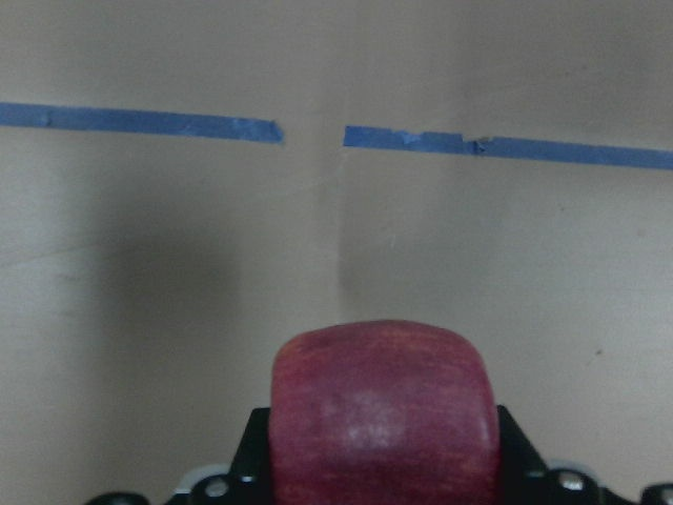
Prompt: Find the depth of the spot at pixel (x=583, y=472).
Response: Roughly 10.9 centimeters.

Prompt: Find the depth of the spot at pixel (x=379, y=38).
Response: Roughly 19.9 centimeters.

Prompt: Find the depth of the spot at pixel (x=637, y=83).
Response: Roughly 21.7 centimeters.

Prompt: Find the depth of the spot at pixel (x=398, y=123).
Response: Roughly 20.7 centimeters.

